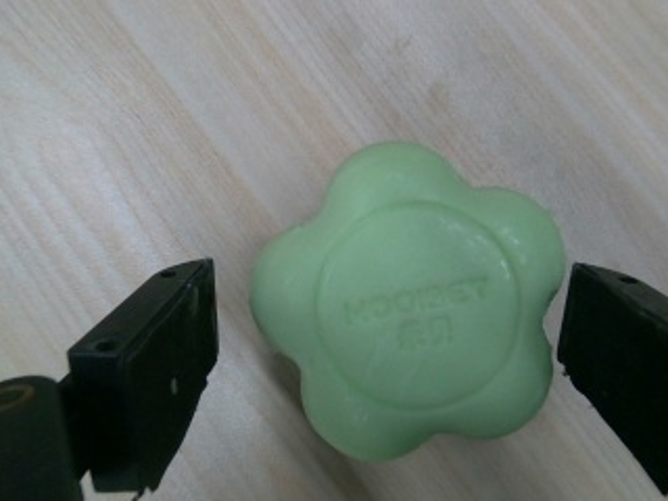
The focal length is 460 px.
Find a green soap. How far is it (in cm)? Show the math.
Pixel: (403, 287)
Endpoints: (312, 423), (526, 197)
Apparent size = √((526 - 312)² + (423 - 197)²) = 311 px
Actual size ≈ 6.2 cm
Depth = focal length × actual size / apparent size = 460 × 6.2 / 311 = 9.2 cm
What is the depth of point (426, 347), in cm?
8.5
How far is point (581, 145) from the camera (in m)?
0.12
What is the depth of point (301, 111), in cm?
12.1
